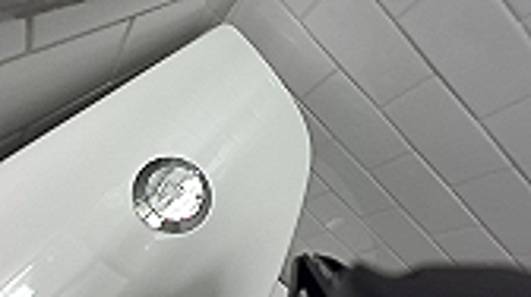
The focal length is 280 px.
Query: Is the small round flush button narrower than a width of 3.6 cm? Answer in JSON.
Result: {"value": false}
Query: Say right or left: which way should the small round flush button move to be centred horizontally in this photo? Answer in JSON.
Result: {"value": "right"}
Query: What displacement of the toilet at <153, 194>, in camera-frame left/right, up/down and forward/back, would make it coincide with the small round flush button at <172, 191>? (in centimetres) No need to be exact. Positive means right and up and forward. Answer in JSON.
Result: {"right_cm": 1, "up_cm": 0, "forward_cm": 1}
